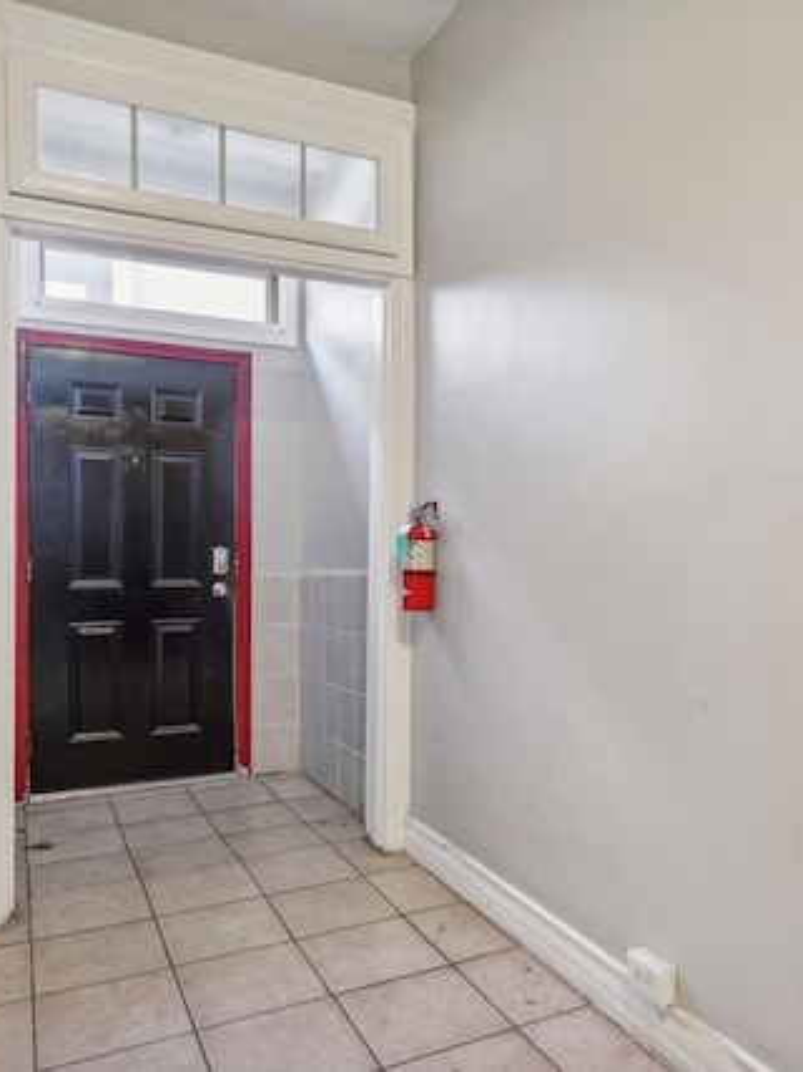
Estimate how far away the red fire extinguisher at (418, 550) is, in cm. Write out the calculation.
Opposite edges: (418, 504), (418, 613)
Real size ≈ 35.7 cm
Apparent size = 613 - 504 = 109 px
Focal length ≈ 810 px
Depth = focal length * real size / apparent size = 810 * 35.7 / 109 = 265.3 cm
